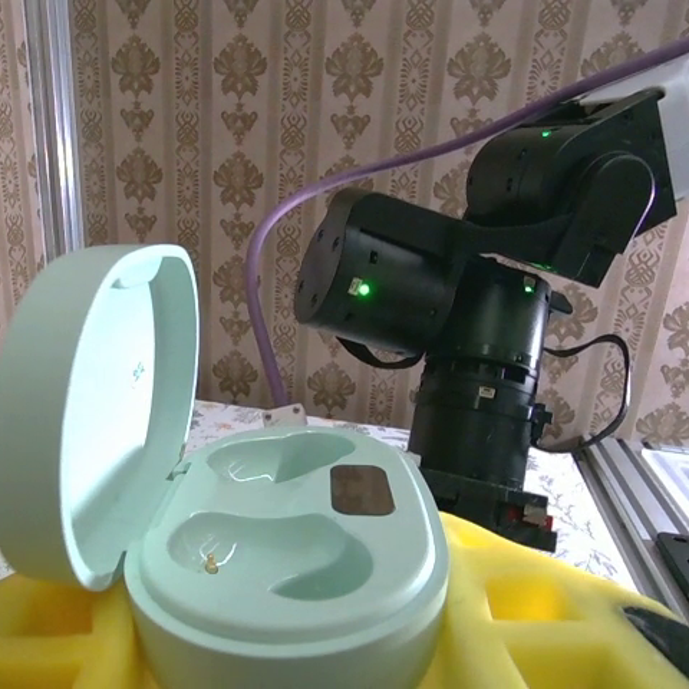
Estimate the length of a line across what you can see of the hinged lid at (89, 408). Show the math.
True size ≈ 3.9 cm
Endpoints: (58, 580), (119, 245)
Size in the image = √((119 − 58)² + (580 − 245)²) = 341 px
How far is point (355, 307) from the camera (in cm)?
24.5
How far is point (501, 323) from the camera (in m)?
0.261
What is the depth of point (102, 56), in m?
0.725
